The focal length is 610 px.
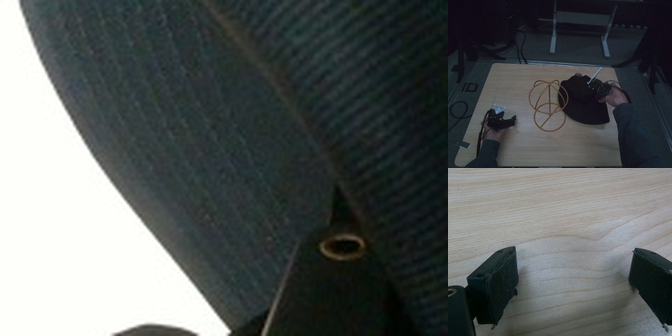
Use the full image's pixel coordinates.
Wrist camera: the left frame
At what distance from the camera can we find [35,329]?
24.3 centimetres

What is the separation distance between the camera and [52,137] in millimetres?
225

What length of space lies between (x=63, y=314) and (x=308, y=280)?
0.180 m

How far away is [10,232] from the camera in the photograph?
23.7cm

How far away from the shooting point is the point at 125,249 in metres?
0.229

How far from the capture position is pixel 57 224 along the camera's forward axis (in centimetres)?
23.2

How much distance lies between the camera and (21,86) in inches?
8.81

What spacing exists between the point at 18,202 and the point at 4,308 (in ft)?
0.131

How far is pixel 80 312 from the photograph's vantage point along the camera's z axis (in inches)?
9.35

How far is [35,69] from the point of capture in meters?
0.221

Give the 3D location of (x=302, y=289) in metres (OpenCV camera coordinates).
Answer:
(0.010, 0.014, 0.074)

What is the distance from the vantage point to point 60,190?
229 mm

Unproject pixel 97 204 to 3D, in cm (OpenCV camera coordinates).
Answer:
(-4.2, 1.2, 22.7)

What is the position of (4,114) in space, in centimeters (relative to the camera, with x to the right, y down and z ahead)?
(-7.2, -1.9, 22.7)
